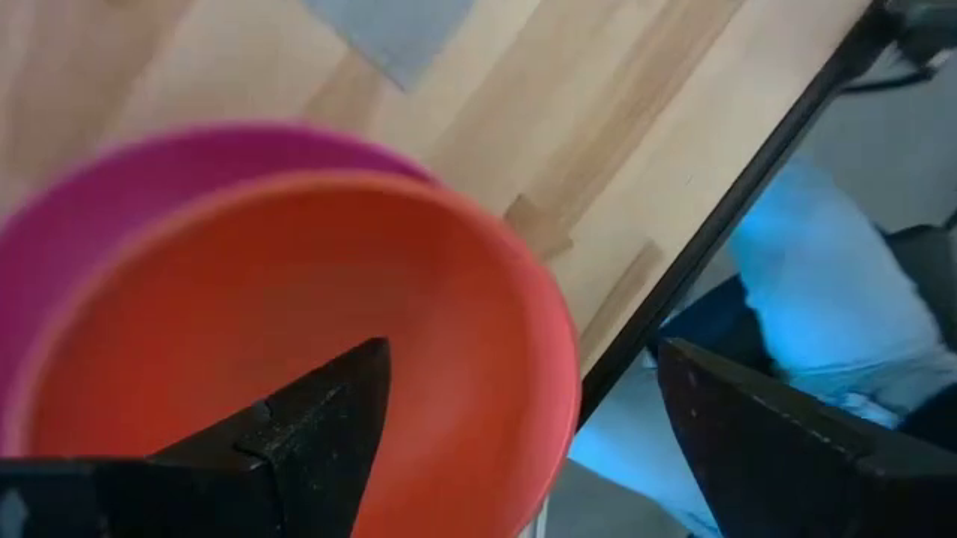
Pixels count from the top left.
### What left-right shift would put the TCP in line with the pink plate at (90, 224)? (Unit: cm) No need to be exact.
14cm to the left

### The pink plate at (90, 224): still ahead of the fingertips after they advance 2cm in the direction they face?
Yes

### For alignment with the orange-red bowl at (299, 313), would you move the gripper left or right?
Left

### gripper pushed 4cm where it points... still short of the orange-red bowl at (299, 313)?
Yes

